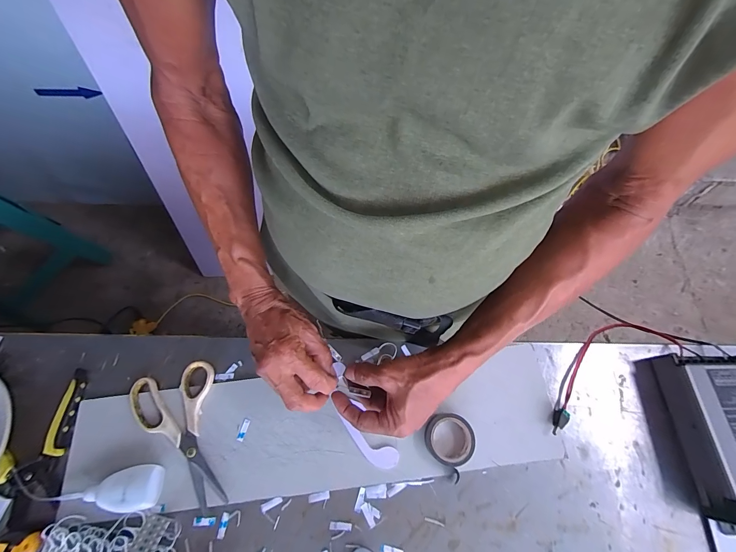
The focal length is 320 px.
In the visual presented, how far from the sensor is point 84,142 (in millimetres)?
1095

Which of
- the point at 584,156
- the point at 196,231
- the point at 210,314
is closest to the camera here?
the point at 584,156

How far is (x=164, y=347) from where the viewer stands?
18.17 inches

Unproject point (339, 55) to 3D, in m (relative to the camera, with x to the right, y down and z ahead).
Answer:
(-0.016, -0.120, 0.176)

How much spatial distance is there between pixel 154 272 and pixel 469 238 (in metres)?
1.46

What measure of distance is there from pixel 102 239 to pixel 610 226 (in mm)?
1664

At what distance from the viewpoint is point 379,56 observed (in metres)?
0.17

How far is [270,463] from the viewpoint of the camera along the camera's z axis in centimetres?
39.5

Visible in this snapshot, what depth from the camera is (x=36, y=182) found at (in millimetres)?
1196

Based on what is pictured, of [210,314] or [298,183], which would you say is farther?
[210,314]

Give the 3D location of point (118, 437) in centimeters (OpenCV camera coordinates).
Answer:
(-31.1, 20.1, 40.2)

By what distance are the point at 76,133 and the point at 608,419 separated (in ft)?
5.16

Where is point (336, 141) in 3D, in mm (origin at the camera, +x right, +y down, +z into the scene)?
(-23, -99, 238)

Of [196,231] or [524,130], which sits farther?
[196,231]

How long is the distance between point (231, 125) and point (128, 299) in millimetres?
1191

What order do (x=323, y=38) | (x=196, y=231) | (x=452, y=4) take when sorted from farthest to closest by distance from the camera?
1. (x=196, y=231)
2. (x=323, y=38)
3. (x=452, y=4)

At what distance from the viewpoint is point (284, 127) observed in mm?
250

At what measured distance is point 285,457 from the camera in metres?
0.40

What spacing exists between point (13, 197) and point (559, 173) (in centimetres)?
165.8

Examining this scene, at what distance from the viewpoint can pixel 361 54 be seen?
6.77 inches

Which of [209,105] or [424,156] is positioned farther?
[209,105]

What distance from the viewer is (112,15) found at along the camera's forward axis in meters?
0.79

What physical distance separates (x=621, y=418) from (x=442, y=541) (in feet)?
0.88
